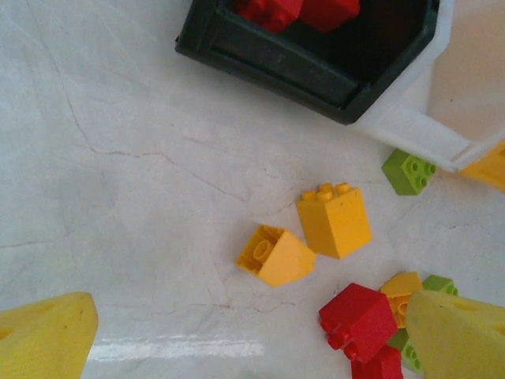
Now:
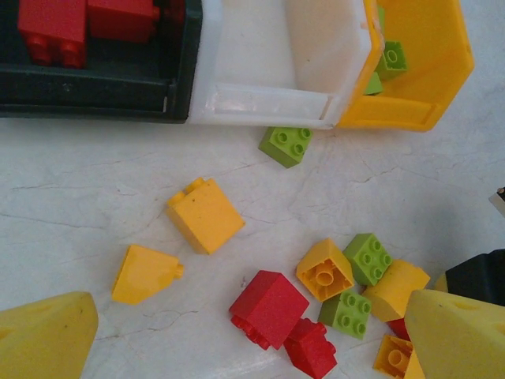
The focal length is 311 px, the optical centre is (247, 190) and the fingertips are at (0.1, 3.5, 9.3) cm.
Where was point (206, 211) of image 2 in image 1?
[348, 218]
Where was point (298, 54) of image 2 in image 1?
[438, 90]
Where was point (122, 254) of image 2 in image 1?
[253, 231]
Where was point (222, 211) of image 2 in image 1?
[359, 222]
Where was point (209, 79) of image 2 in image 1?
[398, 95]
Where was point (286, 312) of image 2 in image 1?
[381, 331]
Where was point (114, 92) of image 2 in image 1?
[312, 77]
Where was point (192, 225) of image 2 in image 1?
[335, 228]
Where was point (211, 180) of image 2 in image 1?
[357, 190]
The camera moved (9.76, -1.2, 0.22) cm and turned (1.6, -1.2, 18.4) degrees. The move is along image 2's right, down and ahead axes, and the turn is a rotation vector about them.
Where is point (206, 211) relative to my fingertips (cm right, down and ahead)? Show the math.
Same point in image 1: (348, 218)
Lens distortion: small
Without the rotation = (348, 218) rotated by (-1.6, 1.2, -18.4) degrees = (360, 192)
Parallax in x = 360 - 206 = 154 px
Pixels from centre = 360 - 247 = 113 px
Depth = (focal length · move right - pixels from centre · move ahead) / parallax = (311 · 9.76 - 113 · 0.22) / 154 = (3035.36 - 24.86) / 154 = 3010.5 / 154 = 19.5 cm
Right of the camera = (x - centre x) · depth / focal length = (206 - 247) · 19.5 / 311 = -2.6 cm
Down from the camera = (y - centre y) · depth / focal length = (211 - 190) · 19.5 / 311 = 1.3 cm
Offset = (right, down, depth) - fingertips = (-2.6, 1.3, 19.5) - (0.1, 3.5, 9.3) = (-2.7, -2.2, 10.2) cm
If I closed now, would that point be between the fingertips? no
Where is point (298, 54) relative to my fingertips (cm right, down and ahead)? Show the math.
Same point in image 1: (438, 90)
Lens distortion: small
Without the rotation = (438, 90) rotated by (-1.6, 1.2, -18.4) degrees = (405, 42)
Parallax in x = 405 - 298 = 107 px
Pixels from centre = 405 - 247 = 158 px
Depth = (focal length · move right - pixels from centre · move ahead) / parallax = (311 · 9.76 - 158 · 0.22) / 107 = (3035.36 - 34.76) / 107 = 3000.6 / 107 = 28.0 cm
Right of the camera = (x - centre x) · depth / focal length = (298 - 247) · 28.0 / 311 = 4.6 cm
Down from the camera = (y - centre y) · depth / focal length = (54 - 190) · 28.0 / 311 = -12.2 cm
Offset = (right, down, depth) - fingertips = (4.6, -12.2, 28.0) - (0.1, 3.5, 9.3) = (4.5, -15.7, 18.7) cm
If I closed now, would that point be between the fingertips? no
